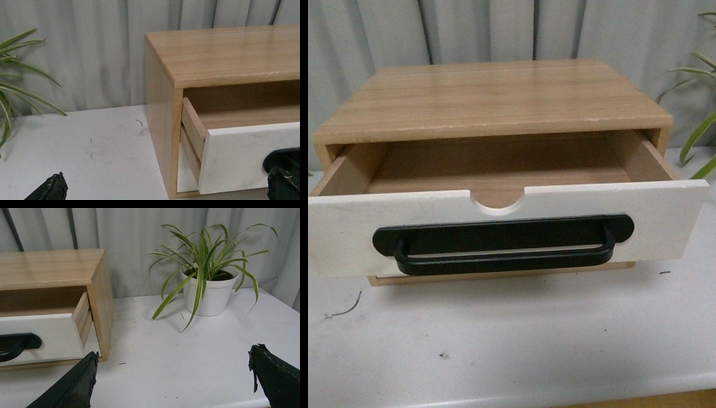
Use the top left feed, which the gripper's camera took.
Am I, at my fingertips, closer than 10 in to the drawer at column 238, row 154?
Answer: yep
